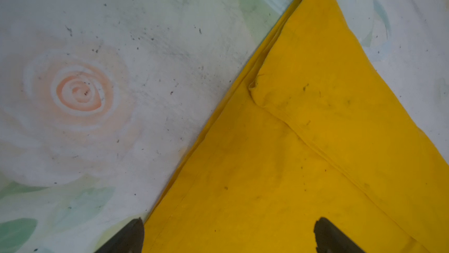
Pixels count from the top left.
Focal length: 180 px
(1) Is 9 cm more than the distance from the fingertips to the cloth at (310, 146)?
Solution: No.
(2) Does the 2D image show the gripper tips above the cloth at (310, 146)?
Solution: No.
